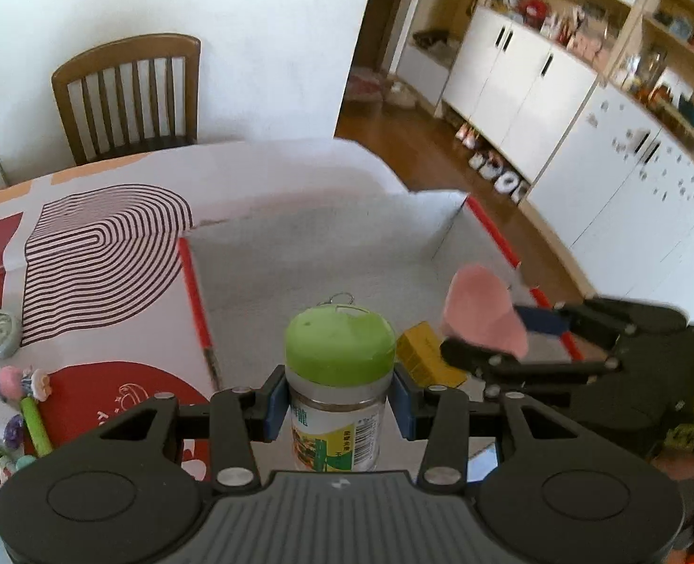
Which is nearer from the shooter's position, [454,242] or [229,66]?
[454,242]

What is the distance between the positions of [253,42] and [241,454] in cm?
113.6

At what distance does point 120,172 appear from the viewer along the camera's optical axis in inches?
15.45

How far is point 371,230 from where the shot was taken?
12.69 inches

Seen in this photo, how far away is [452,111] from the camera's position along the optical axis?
2281mm

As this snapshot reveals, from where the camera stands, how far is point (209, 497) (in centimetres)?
5.3

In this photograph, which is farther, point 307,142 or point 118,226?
point 307,142

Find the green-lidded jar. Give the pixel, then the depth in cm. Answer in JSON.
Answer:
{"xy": [338, 380], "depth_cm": 11.6}

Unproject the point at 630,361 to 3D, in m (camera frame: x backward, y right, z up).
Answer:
(-0.129, 0.139, -0.038)

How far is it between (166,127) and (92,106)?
10.55 inches

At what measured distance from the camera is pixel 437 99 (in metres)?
2.28

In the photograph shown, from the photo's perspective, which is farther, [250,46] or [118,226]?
[250,46]

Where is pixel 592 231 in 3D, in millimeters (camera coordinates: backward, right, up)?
(-1468, 1252, 264)

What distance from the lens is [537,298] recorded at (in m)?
0.28

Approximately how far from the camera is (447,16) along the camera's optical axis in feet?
7.16

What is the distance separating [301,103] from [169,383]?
44.11 inches

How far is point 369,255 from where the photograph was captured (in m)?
0.35

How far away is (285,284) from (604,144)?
5.735ft
